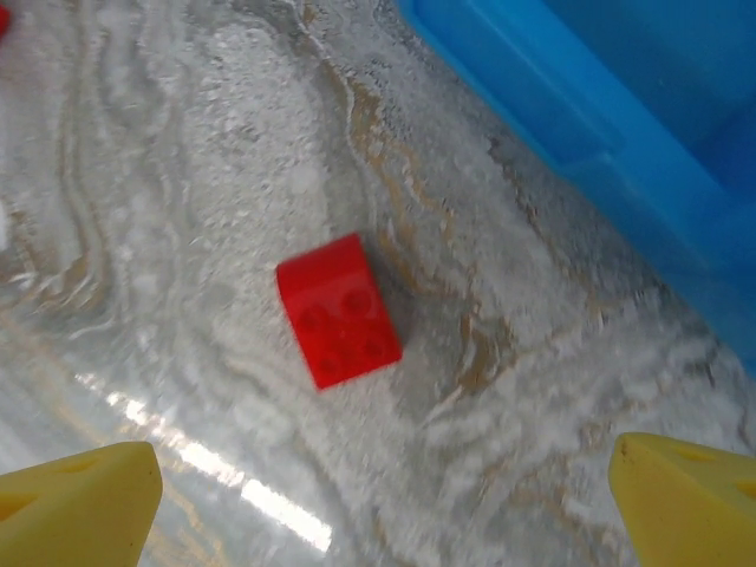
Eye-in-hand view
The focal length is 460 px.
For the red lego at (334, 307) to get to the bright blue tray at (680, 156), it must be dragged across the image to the right.
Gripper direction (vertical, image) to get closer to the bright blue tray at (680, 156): up.
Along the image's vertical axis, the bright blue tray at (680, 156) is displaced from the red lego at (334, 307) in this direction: up.
